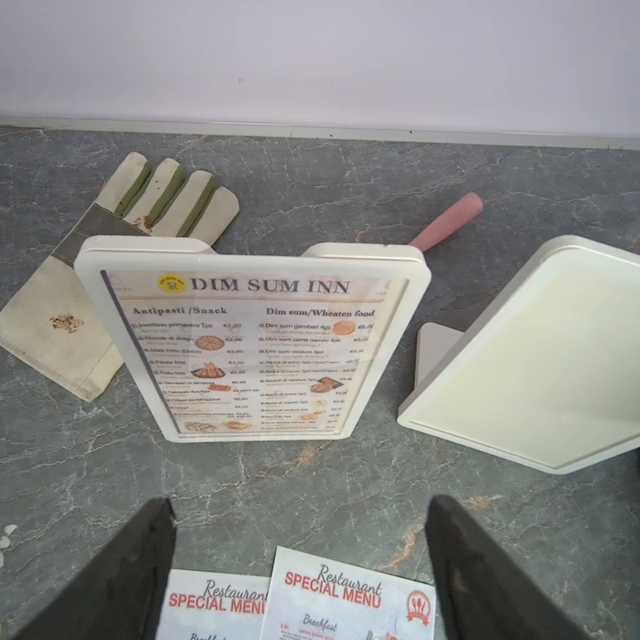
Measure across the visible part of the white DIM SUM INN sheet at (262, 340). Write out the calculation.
True size ≈ 16.7 cm
Edge pixels: (112, 339), (398, 341)
Apparent size = √((398 − 112)² + (341 − 339)²) = 286 px
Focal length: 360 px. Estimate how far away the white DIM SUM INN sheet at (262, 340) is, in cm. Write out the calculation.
Distance from the camera = focal length × true size ÷ apparent size = 360 × 16.7 ÷ 286 = 21.0 cm
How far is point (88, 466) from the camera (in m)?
0.320
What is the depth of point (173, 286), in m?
0.175
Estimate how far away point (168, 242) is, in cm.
16.5
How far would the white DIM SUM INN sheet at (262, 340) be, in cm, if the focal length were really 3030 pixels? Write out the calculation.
Distance from the camera = focal length × true size ÷ apparent size = 3030 × 16.7 ÷ 286 = 176.9 cm
